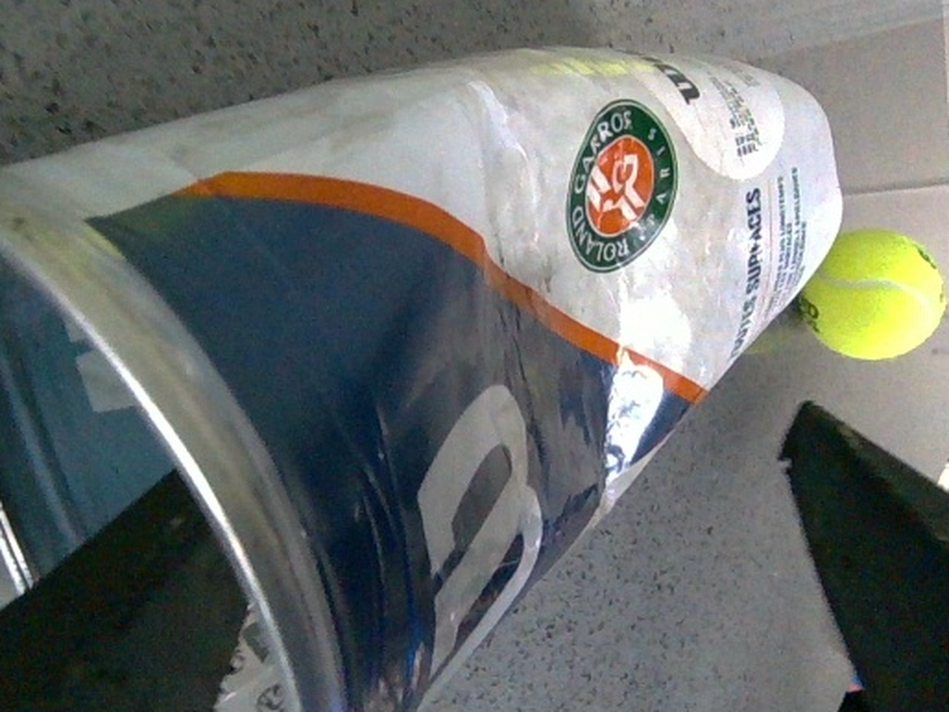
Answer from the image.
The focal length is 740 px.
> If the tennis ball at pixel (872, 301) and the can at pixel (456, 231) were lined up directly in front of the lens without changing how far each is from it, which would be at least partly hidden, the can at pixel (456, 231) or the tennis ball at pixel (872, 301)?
The tennis ball
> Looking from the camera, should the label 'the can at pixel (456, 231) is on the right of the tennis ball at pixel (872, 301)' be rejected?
Yes
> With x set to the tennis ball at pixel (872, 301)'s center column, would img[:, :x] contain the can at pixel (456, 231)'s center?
Yes
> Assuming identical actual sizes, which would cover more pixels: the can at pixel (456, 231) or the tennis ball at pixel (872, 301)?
The can
